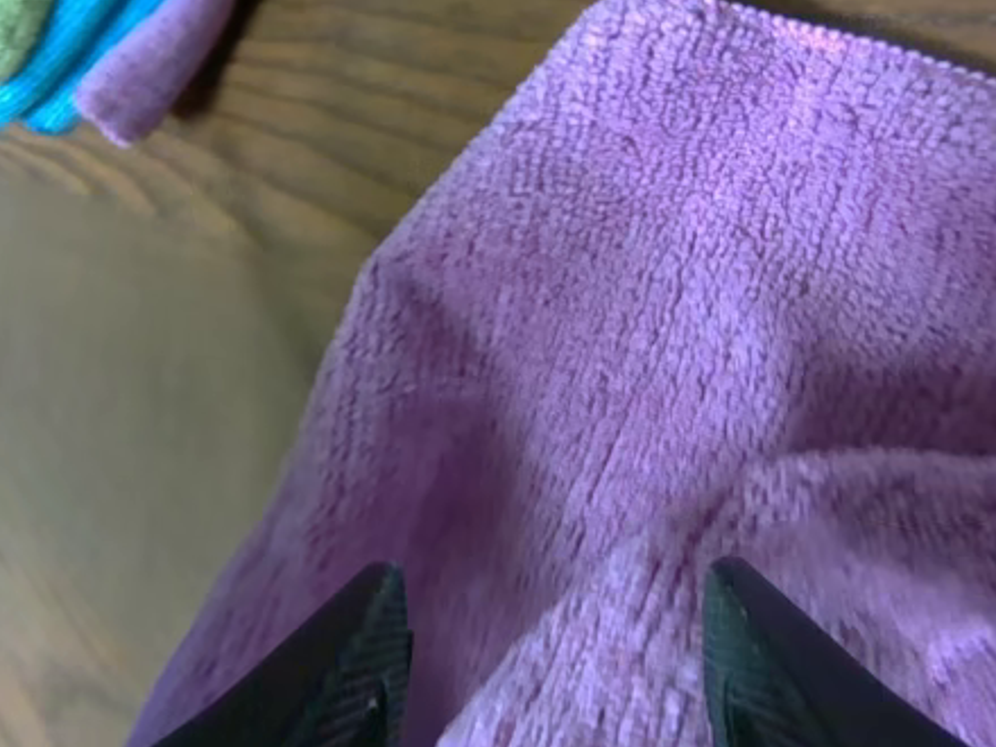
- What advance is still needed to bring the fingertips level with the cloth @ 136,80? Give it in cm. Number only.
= 19
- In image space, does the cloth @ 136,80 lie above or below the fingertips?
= above
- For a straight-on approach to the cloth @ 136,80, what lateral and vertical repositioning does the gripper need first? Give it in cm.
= left by 14, then up by 5
